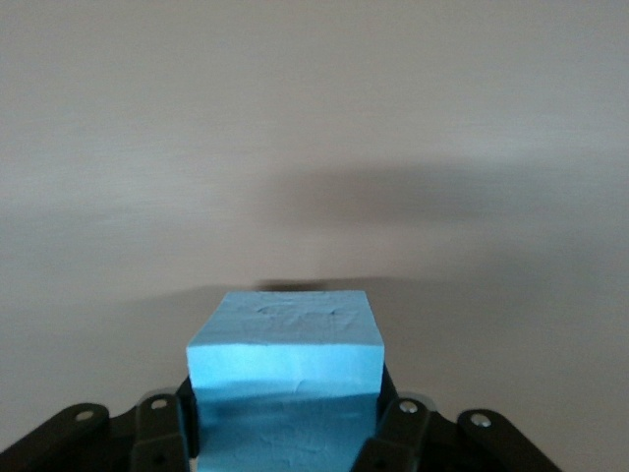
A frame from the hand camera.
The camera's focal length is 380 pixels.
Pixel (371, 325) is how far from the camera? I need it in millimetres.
132 millimetres

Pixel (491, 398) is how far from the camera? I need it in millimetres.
214 millimetres

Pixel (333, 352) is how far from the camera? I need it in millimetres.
117 millimetres

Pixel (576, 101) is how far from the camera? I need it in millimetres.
195 millimetres

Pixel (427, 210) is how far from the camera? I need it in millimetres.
199 millimetres

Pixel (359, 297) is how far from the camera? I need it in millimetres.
166 millimetres

